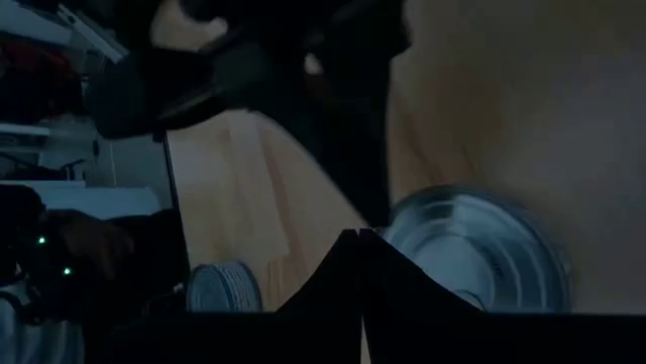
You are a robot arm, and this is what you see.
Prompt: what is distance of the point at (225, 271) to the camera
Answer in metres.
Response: 0.297m

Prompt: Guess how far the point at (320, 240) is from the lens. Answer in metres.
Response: 0.247m

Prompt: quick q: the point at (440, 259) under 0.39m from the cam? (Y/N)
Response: Y

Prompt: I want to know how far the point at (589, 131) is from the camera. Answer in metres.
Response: 0.137m

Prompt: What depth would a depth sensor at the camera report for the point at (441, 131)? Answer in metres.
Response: 0.182m

